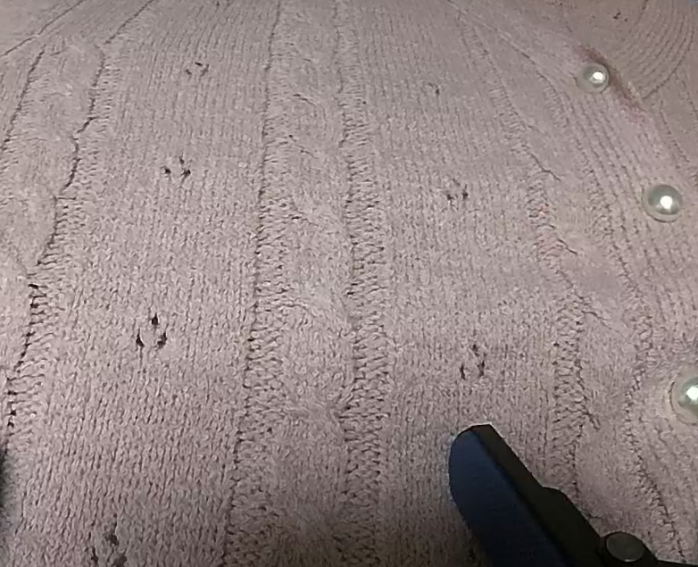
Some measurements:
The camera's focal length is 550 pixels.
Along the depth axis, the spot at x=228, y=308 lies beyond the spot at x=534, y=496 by 3.3 cm.
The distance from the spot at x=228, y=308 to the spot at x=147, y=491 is 4.1 cm.
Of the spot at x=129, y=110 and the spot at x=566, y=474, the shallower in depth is the spot at x=566, y=474.
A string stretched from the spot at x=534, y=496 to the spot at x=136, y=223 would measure 10.1 cm.
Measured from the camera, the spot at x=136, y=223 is 12.0 cm away.
